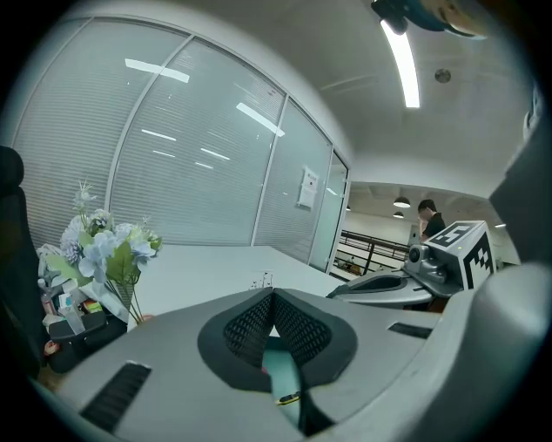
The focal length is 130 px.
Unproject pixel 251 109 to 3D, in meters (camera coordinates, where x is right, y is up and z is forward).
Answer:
(-0.219, 0.974, 0.933)

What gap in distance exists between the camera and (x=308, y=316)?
0.061 meters

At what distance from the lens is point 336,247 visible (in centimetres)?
266.5

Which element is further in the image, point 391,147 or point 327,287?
point 391,147

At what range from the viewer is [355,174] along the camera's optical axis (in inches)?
100.53

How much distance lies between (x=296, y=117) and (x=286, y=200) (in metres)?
1.013

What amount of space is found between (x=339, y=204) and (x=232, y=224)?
226.7 cm

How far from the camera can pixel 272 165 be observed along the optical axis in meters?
1.211

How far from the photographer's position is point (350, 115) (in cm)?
216.5

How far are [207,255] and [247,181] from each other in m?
0.656

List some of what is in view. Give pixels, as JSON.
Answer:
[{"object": "yellow knife", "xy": [288, 399]}]

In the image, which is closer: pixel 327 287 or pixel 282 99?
pixel 327 287

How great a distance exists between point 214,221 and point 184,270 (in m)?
0.487

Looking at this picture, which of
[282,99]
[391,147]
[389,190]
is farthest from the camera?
[389,190]

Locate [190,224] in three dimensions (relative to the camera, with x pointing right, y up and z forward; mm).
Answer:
(-609, -25, 839)

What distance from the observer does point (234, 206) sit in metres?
1.041

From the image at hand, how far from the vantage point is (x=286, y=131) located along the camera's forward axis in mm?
1238

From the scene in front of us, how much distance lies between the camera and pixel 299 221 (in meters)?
1.658
